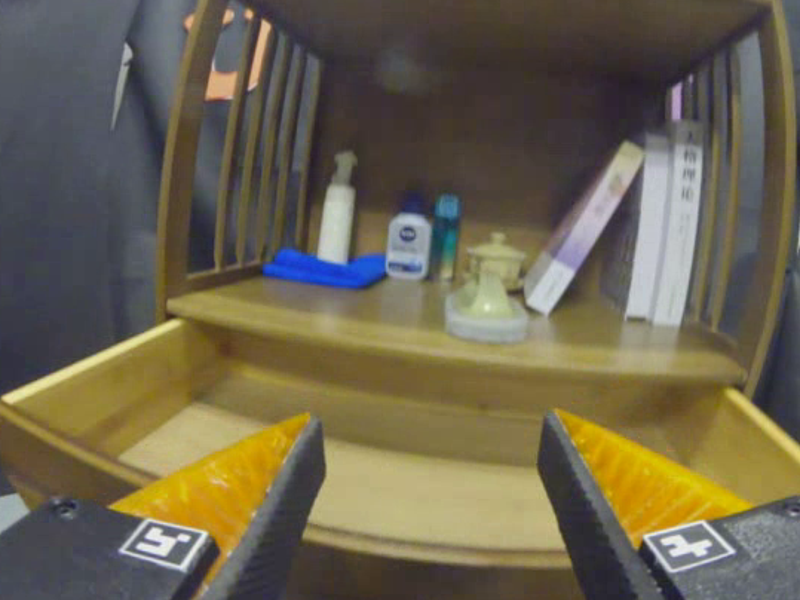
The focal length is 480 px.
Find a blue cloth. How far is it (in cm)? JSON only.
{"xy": [300, 268], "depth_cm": 59.1}
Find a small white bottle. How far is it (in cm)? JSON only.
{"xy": [340, 198], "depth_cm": 69.0}
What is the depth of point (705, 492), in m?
0.084
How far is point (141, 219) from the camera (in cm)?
107.4
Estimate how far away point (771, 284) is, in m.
0.323
